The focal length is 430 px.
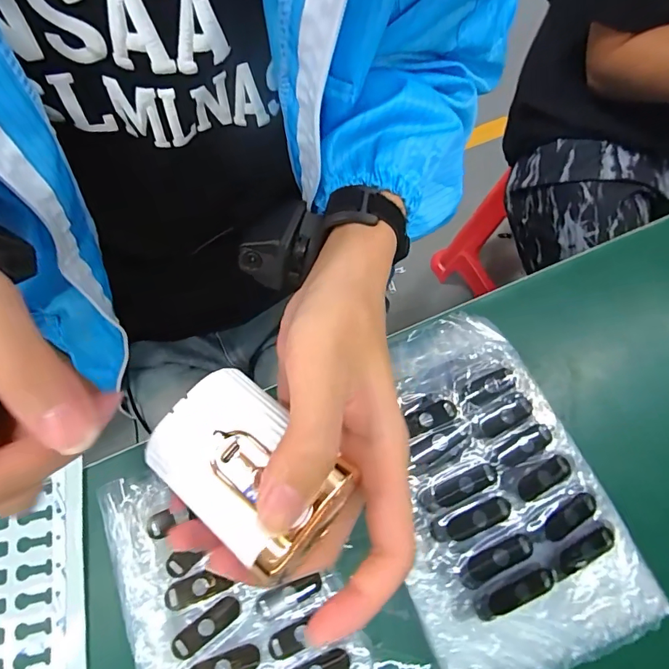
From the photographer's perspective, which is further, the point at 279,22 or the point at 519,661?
the point at 519,661

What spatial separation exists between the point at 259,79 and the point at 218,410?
0.614 feet

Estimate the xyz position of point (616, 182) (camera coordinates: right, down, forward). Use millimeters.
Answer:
(358, -193, 549)

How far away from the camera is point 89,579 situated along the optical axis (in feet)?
0.90

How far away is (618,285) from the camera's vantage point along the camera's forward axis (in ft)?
1.14

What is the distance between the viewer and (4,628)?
264mm

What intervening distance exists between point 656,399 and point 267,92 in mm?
345

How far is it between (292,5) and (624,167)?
1.777ft

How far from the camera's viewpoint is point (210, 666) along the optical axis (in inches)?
9.54

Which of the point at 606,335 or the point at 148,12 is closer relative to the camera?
the point at 148,12

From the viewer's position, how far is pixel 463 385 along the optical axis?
0.918 feet

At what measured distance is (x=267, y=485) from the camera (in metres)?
0.14

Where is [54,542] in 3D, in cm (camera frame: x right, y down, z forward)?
(-18.0, 13.4, 27.9)

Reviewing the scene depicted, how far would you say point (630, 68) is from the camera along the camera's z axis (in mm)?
470

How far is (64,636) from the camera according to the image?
263 millimetres

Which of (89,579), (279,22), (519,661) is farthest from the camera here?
(89,579)

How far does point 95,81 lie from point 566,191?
1.843 ft

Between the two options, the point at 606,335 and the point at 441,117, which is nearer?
the point at 441,117

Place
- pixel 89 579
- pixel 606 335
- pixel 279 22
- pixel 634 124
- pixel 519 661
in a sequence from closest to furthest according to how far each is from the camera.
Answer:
pixel 279 22 → pixel 519 661 → pixel 89 579 → pixel 606 335 → pixel 634 124

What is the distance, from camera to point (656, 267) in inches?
13.87

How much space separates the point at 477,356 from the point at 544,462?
0.08 m

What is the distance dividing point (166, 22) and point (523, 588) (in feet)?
1.15

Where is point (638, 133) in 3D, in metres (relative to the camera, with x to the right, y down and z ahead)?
(0.388, -0.256, 0.552)
